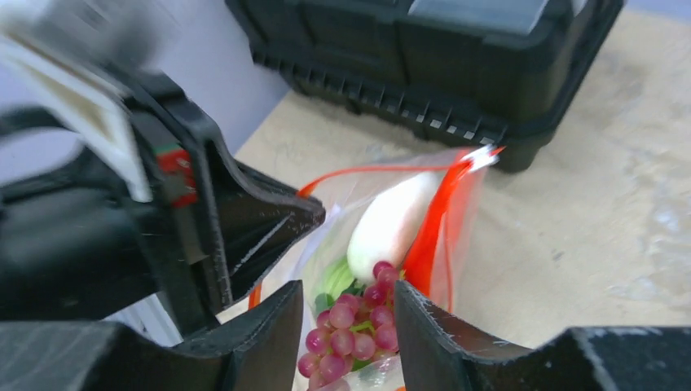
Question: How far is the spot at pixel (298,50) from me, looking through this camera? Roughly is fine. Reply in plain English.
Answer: Measured from the camera, the spot at pixel (298,50) is 44 cm away.

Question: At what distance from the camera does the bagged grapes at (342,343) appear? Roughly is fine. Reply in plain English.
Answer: The distance from the camera to the bagged grapes at (342,343) is 25 cm.

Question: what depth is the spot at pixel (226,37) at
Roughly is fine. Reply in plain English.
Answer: The range from the camera to the spot at pixel (226,37) is 50 cm.

